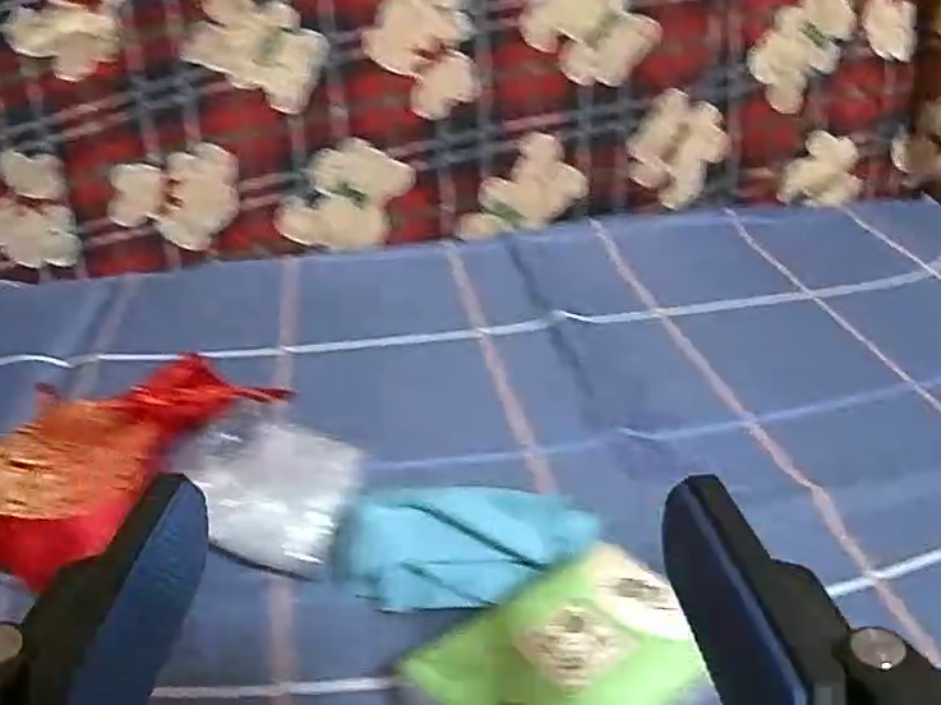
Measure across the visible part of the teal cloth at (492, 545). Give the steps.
True span: about 7.6 cm
Edge pixels: (337, 552), (592, 542)
Span in pixels = sqrt((592 - 337)^2 + (552 - 542)^2) = 255 px
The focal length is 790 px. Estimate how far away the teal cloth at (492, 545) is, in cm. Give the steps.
Distance from the camera = focal length * true span / span in pixels = 790 * 7.6 / 255 = 23.5 cm
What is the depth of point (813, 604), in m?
0.080
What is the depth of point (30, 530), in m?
0.205
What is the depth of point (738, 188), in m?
0.481
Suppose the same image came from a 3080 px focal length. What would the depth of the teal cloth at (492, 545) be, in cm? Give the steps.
Distance from the camera = focal length * true span / span in pixels = 3080 * 7.6 / 255 = 91.8 cm
